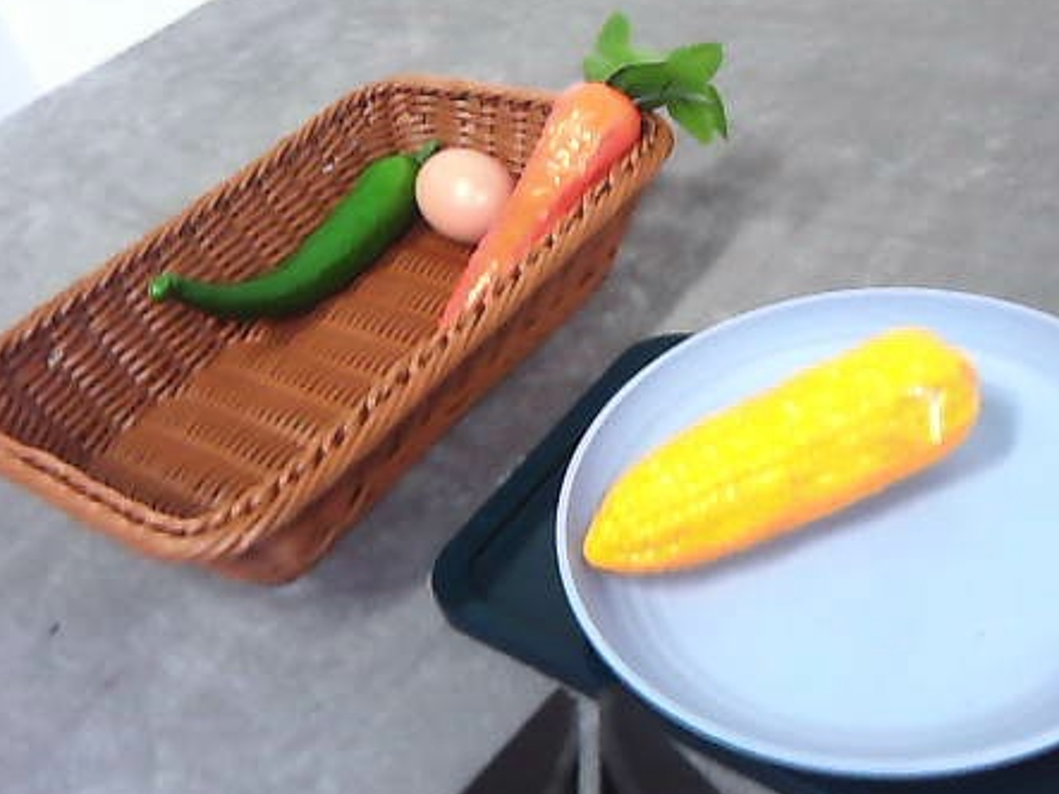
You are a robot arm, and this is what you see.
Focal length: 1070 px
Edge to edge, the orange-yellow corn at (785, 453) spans 4.4 cm.
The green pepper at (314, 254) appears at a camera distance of 50.3 cm.
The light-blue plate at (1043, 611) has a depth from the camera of 32.1 cm.
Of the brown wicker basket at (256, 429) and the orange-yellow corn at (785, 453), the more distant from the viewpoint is the brown wicker basket.
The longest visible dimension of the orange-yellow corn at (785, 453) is 13.6 cm.
